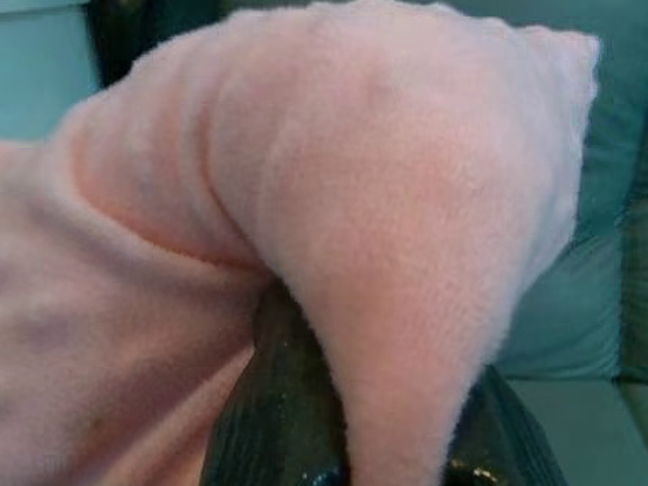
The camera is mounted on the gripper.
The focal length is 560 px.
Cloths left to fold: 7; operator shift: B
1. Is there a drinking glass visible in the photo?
No, there is no drinking glass visible in the photo.
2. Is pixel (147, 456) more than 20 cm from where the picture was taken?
no
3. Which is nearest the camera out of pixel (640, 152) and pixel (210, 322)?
pixel (210, 322)
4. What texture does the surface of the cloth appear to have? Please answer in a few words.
Soft and fuzzy
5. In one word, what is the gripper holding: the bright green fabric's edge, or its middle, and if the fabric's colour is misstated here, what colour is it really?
Pink
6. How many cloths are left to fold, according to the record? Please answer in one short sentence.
There are 7 cloths left to fold.
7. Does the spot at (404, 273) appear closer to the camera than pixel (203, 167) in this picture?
yes
